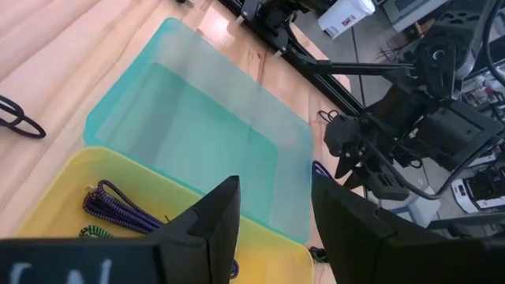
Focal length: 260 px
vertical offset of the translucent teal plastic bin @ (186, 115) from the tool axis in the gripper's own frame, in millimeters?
It's 24 millimeters down in the gripper's frame.
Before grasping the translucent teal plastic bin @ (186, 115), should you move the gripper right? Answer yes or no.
No.
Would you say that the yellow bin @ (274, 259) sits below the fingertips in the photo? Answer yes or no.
Yes.
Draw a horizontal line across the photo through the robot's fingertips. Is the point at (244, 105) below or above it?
The point at (244, 105) appears above the robot's fingertips in the photo.
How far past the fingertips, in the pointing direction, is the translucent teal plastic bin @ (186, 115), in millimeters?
Something like 231 millimeters.
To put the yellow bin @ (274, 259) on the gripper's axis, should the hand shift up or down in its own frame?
Go down.
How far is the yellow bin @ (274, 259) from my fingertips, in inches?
9.5 inches from the fingertips.
